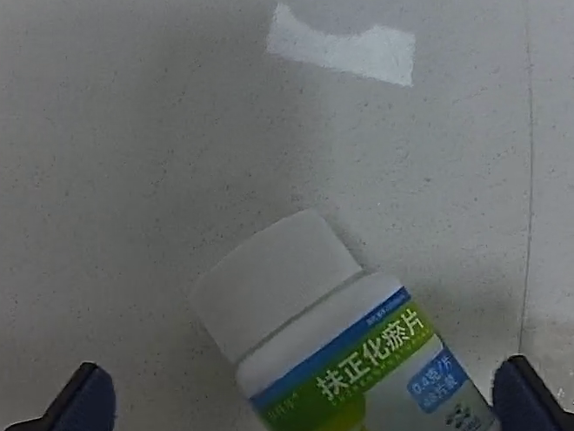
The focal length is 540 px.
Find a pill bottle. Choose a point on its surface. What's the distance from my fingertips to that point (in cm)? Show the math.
Where the fingertips would meet: pixel (300, 373), depth ≈ 13.1 cm
Pill bottle: pixel (343, 365), depth ≈ 10.1 cm
Forward = object depth - fingertip depth = 10.1 - 13.1 = -3.0 cm
Right of the fingertips ≈ 0.8 cm
Down from the fingertips ≈ -0.9 cm
Total distance = √(forward² + right² + down²) = √((-3.0)² + 0.8² + (-0.9)²) = 3.2 cm
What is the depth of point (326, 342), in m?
0.10
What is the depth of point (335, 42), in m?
0.17
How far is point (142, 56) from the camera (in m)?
0.16
